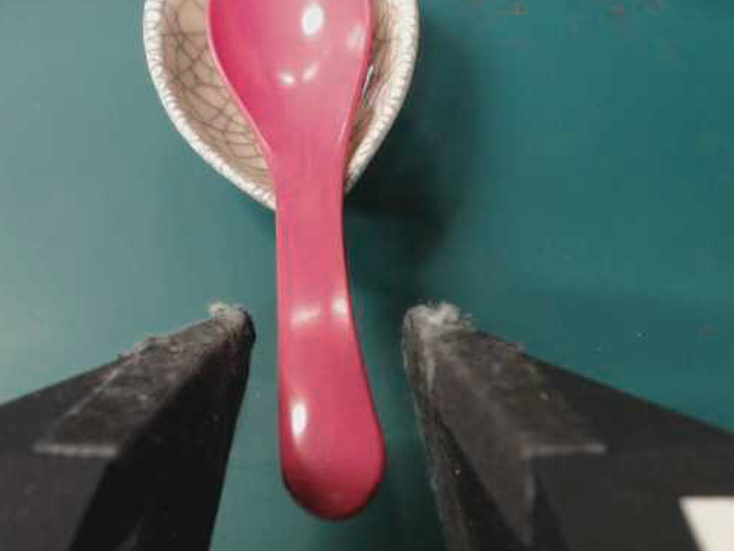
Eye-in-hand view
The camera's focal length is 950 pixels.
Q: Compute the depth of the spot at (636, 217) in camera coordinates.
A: about 8.8 inches
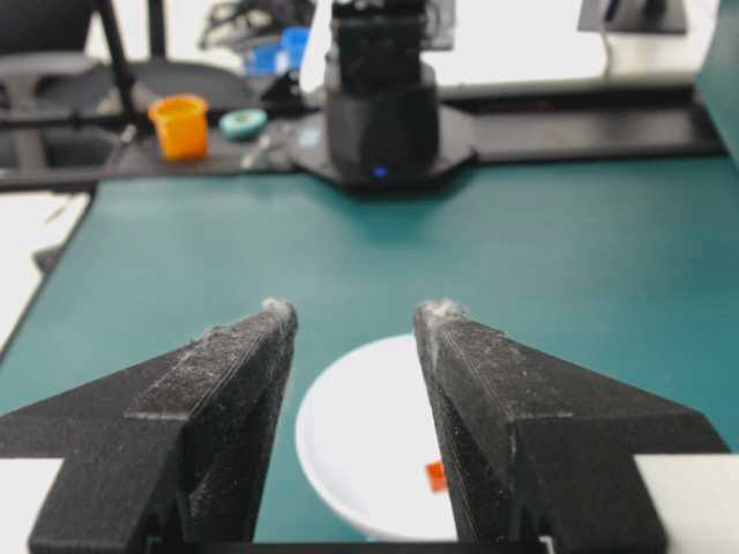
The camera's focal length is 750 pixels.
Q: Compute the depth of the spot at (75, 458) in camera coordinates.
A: about 3.1 inches
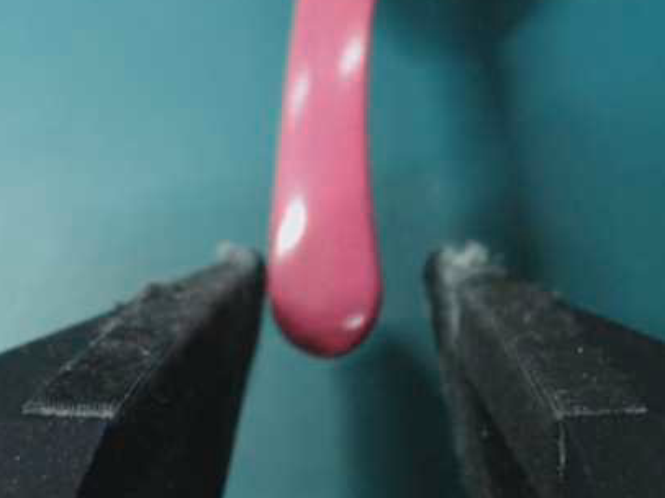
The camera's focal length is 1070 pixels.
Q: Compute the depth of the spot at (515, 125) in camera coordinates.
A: about 7.8 inches
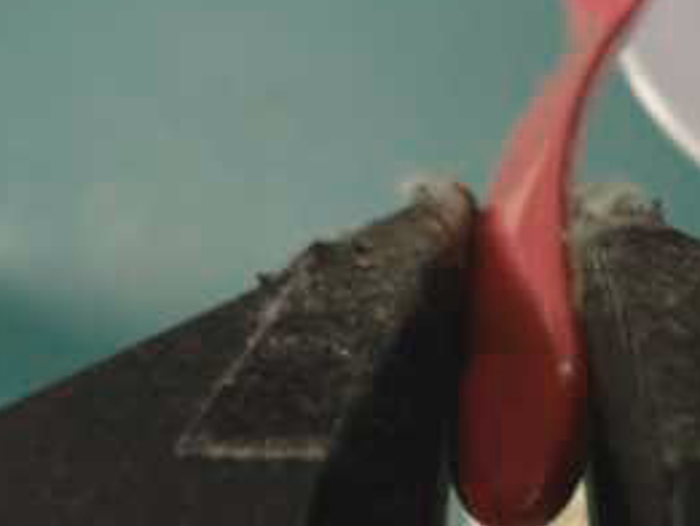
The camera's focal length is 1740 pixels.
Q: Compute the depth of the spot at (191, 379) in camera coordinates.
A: about 4.1 inches
